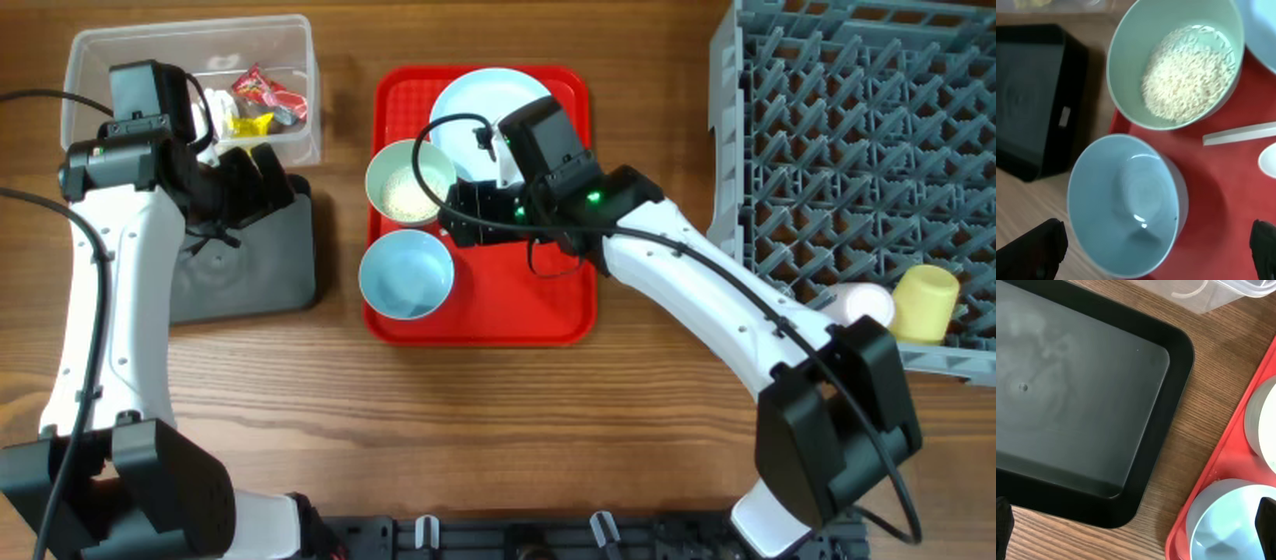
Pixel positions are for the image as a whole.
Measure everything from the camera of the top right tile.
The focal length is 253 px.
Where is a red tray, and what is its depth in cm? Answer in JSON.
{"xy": [1239, 210], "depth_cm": 20.9}
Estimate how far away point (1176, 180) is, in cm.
19.7
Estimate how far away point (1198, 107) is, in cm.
22.0
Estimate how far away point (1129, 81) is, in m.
0.24
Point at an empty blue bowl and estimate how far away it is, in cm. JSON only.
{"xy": [1123, 204], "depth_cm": 26.3}
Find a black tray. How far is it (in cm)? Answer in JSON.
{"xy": [1014, 93], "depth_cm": 38.2}
